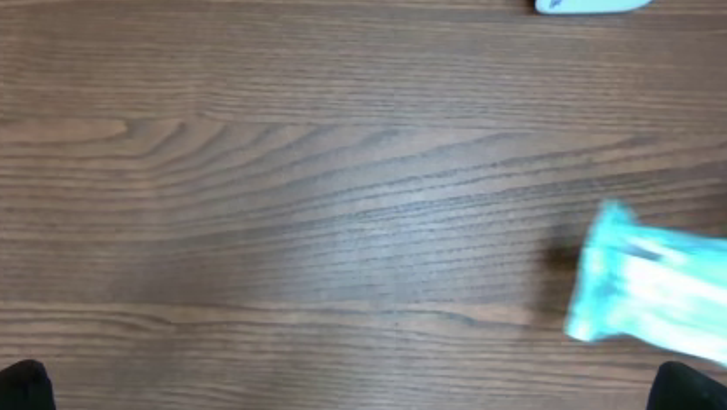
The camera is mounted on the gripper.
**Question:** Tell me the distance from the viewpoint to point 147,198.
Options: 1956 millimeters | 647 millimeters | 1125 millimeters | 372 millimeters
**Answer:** 372 millimeters

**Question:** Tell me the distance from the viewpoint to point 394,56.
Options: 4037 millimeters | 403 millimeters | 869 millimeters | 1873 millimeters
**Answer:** 403 millimeters

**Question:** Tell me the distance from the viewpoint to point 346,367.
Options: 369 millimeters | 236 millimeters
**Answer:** 369 millimeters

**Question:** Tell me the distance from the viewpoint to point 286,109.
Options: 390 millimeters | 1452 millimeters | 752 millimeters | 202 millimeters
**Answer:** 390 millimeters

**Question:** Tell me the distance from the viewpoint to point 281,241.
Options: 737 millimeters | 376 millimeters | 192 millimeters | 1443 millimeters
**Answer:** 376 millimeters

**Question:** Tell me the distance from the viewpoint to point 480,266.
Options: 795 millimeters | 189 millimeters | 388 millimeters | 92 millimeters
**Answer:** 388 millimeters

